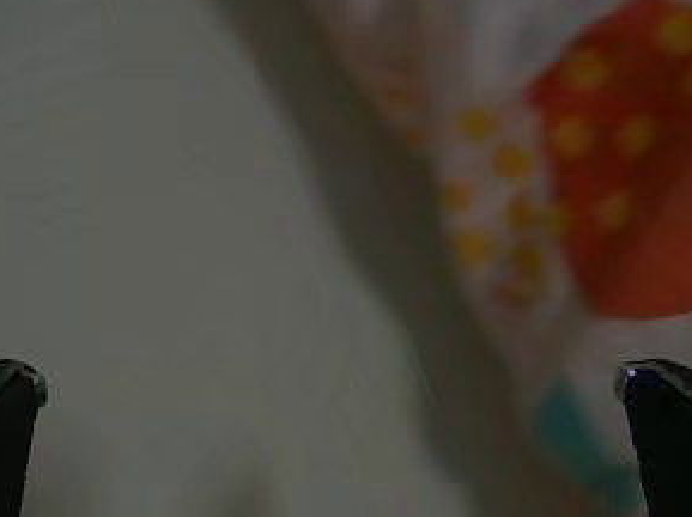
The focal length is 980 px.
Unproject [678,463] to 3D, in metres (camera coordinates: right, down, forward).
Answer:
(0.033, 0.020, 0.100)

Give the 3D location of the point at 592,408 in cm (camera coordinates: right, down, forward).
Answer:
(5.2, 3.2, 21.1)

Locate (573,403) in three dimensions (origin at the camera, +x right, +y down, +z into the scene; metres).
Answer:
(0.049, 0.031, 0.216)

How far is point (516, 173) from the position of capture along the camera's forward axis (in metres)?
0.23

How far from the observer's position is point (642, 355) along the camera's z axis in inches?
8.04

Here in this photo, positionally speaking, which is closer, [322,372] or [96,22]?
[322,372]

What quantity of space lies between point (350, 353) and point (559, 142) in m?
0.11

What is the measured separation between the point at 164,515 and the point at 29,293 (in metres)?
0.09

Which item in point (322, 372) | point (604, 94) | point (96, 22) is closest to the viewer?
point (604, 94)

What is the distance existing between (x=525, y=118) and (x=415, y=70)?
0.124 ft

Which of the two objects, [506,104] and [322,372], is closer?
[506,104]

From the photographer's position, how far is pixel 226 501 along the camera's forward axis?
295mm

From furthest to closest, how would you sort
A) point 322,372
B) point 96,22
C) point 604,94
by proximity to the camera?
point 96,22 → point 322,372 → point 604,94

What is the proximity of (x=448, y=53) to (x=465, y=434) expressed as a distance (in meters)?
0.12

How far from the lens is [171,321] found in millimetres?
320

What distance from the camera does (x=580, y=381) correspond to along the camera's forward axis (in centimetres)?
21.4

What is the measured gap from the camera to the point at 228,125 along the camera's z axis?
349mm

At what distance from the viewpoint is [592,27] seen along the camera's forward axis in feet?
0.70

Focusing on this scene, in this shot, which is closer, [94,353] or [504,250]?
[504,250]

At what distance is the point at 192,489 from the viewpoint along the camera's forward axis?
297 mm

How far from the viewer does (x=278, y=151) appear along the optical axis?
342 mm

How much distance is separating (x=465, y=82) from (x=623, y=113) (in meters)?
0.04

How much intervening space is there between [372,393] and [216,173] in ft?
0.32
